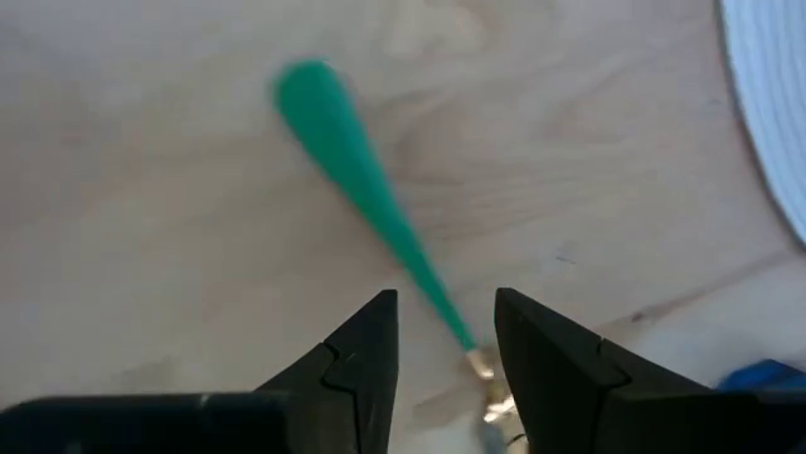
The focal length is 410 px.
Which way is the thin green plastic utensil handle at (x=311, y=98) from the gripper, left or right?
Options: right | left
left
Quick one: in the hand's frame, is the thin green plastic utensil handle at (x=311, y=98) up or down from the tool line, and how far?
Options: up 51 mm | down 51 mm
up 51 mm
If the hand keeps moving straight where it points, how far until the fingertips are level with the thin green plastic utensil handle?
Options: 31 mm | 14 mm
14 mm
